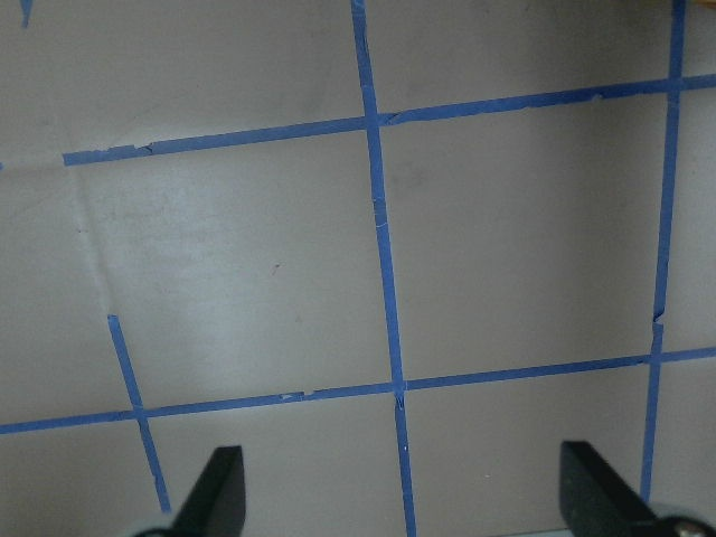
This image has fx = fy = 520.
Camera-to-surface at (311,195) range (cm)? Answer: 42.1 cm
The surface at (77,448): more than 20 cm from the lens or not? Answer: yes
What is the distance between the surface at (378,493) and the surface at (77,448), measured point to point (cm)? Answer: 29.6 cm
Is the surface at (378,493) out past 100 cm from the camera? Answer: no
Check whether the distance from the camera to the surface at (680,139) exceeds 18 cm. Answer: yes
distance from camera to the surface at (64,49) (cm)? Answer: 38.5 cm
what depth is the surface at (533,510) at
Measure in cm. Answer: 52.5 cm
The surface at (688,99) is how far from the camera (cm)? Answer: 40.0 cm
